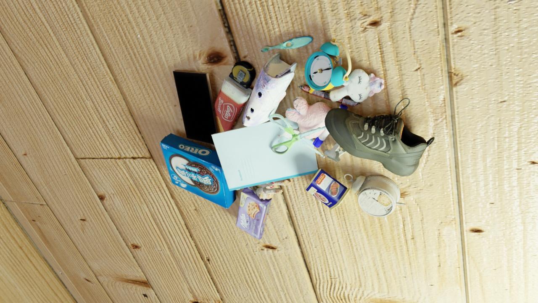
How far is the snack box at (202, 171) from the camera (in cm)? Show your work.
Opposite edges: (165, 136), (228, 207)
True size ~ 30.2 cm
Size in pixels = sqrt((228 - 165)**2 + (207 - 136)**2) = 95 px
Focal length ~ 390 px
Depth = focal length * true size / size in pixels = 390 * 30.2 / 95 = 124.0 cm
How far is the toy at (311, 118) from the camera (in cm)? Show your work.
Opposite edges: (287, 109), (330, 109)
True size ~ 10.6 cm
Size in pixels = 330 - 287 = 43 px
Depth = focal length * true size / size in pixels = 390 * 10.6 / 43 = 96.1 cm
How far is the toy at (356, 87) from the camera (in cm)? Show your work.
Opposite edges: (330, 98), (383, 80)
True size ~ 12.6 cm
Size in pixels = sqrt((383 - 330)**2 + (98 - 80)**2) = 56 px
Depth = focal length * true size / size in pixels = 390 * 12.6 / 56 = 87.8 cm
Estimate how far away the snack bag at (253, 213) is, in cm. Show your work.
Opposite edges: (245, 188), (260, 239)
True size ~ 16.9 cm
Size in pixels = sqrt((260 - 245)**2 + (239 - 188)**2) = 53 px
Depth = focal length * true size / size in pixels = 390 * 16.9 / 53 = 124.4 cm
